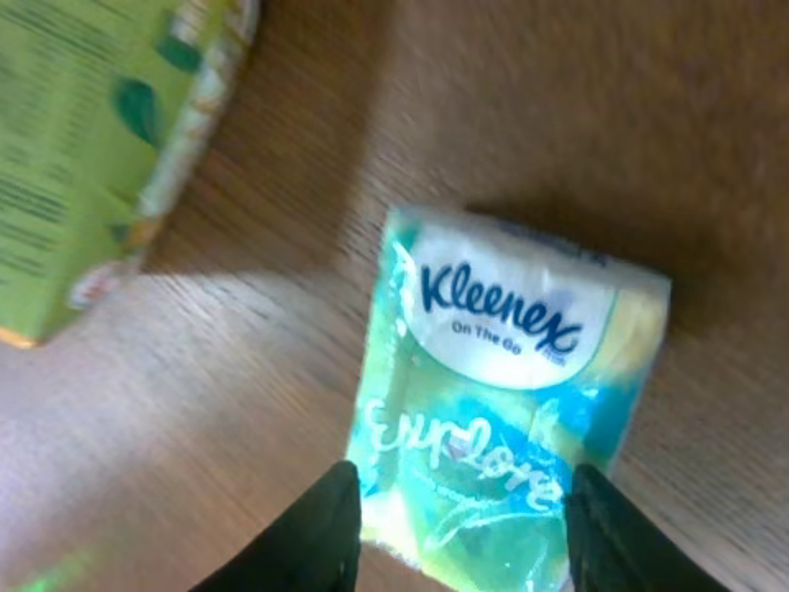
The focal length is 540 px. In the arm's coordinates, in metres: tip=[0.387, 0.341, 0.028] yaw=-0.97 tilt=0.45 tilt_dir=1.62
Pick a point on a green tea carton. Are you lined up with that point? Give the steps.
Green tea carton: at (55, 148)
Spot straight below the gripper: (468, 479)
Offset right in the picture ≈ -0.085 m
Offset up in the picture ≈ 0.060 m
Picture right, in the arm's axes = (cos(yaw), sin(yaw)) = (cos(-0.97), sin(-0.97)) = (0.565, -0.825)
Picture up, in the arm's axes = (-sin(yaw), cos(yaw)) = (0.825, 0.565)
Move = offset right × picture right + offset up × picture up = -0.085 × (0.565, -0.825) + 0.060 × (0.825, 0.565) = (0.001, 0.104) m
Goal = tip + move = (0.387, 0.341) + (0.001, 0.104) = (0.388, 0.445) m
Distance to move = √(0.001² + 0.104²) = 0.104 m
Lined up (within 0.02 m)? 0.104 ≥ 0.02, so no
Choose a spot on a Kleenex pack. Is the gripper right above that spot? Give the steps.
Kleenex pack: at (500, 395)
Spot straight below the gripper: (468, 479)
Offset right in the picture ≈ 0.005 m
Offset up in the picture ≈ 0.017 m
Picture right, in the arm's axes = (cos(yaw), sin(yaw)) = (cos(-0.97), sin(-0.97)) = (0.565, -0.825)
Picture up, in the arm's axes = (-sin(yaw), cos(yaw)) = (0.825, 0.565)
Move = offset right × picture right + offset up × picture up = 0.005 × (0.565, -0.825) + 0.017 × (0.825, 0.565) = (0.017, 0.005) m
Goal = tip + move = (0.387, 0.341) + (0.017, 0.005) = (0.404, 0.346) m
Distance to move = √(0.017² + 0.005²) = 0.018 m
Lined up (within 0.02 m)? 0.018 < 0.02, so yes
